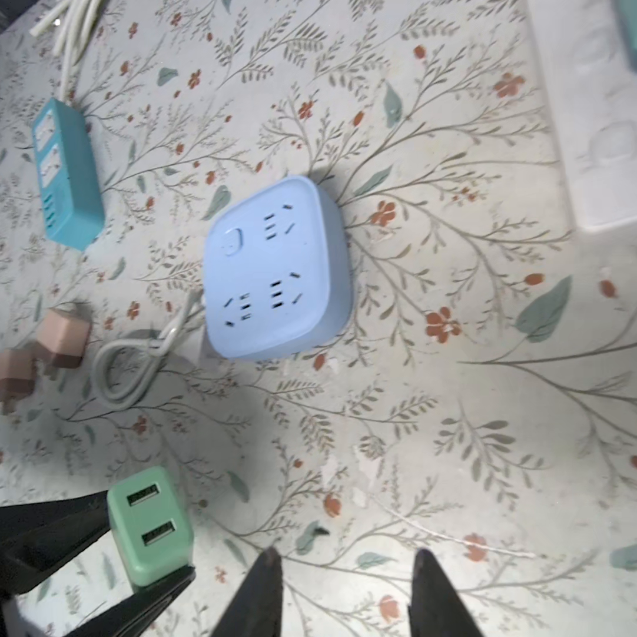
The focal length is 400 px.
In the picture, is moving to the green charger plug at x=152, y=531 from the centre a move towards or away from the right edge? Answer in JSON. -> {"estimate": "away from"}
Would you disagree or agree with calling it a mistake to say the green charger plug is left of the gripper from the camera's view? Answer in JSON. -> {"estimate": "disagree"}
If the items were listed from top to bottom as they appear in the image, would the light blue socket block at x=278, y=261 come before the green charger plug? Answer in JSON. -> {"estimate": "yes"}
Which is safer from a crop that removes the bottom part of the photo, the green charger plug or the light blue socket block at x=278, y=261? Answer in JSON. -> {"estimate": "the light blue socket block"}
